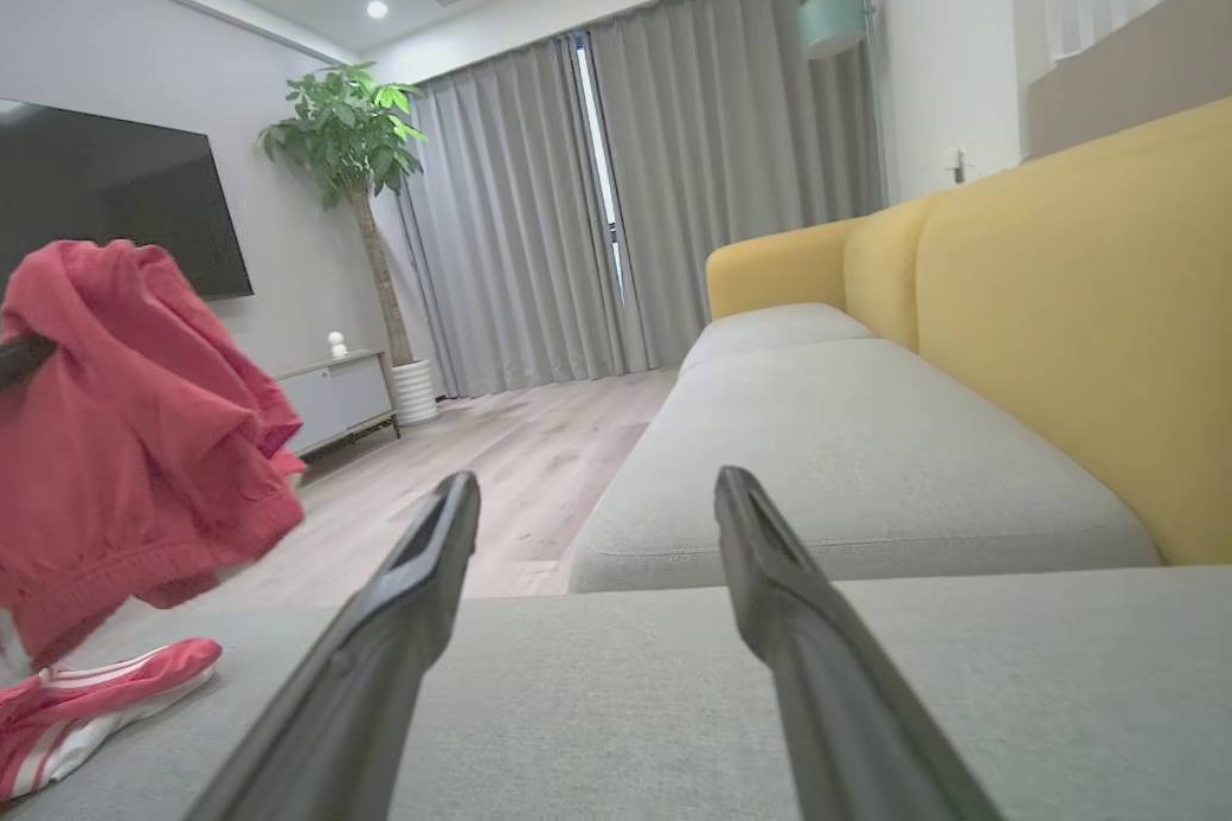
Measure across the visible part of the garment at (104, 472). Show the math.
Physical size ≈ 14.6 cm
Edges: (1, 311), (186, 599)
Size in the image = √((186 − 1)² + (599 − 311)²) = 342 px
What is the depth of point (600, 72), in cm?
333.3
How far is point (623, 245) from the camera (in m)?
3.58
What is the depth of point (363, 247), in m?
3.49
